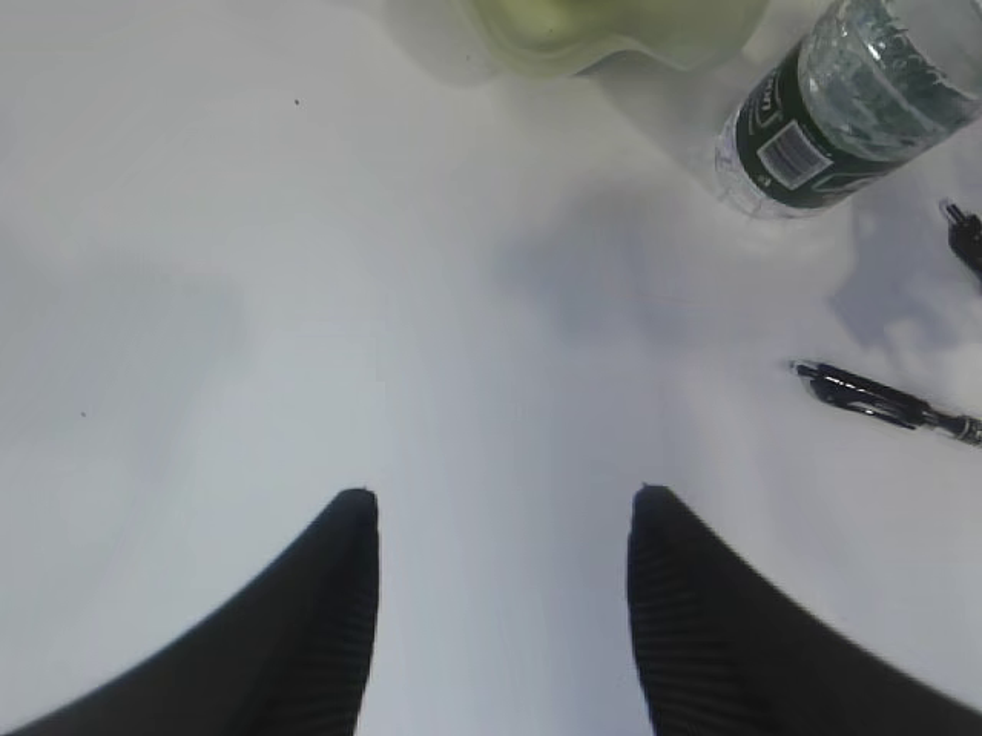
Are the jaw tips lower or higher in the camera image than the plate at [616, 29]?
Lower.
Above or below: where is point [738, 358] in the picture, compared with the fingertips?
Above.
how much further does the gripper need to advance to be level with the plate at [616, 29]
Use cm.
25 centimetres.
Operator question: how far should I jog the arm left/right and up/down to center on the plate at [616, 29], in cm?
Right by 5 centimetres, up by 8 centimetres.
